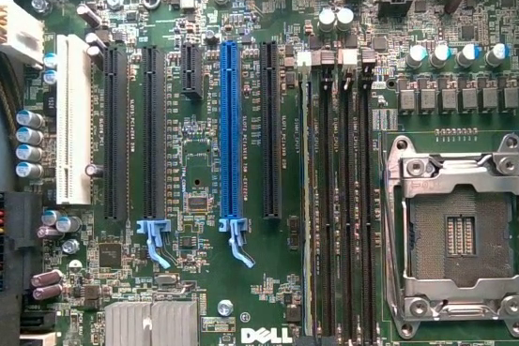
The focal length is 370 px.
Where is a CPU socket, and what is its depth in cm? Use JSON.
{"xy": [465, 257], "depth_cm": 18.6}
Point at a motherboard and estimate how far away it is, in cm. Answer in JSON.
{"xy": [269, 166], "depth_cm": 18.9}
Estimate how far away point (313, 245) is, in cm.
18.9
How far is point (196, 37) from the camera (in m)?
0.198
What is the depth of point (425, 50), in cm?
18.6
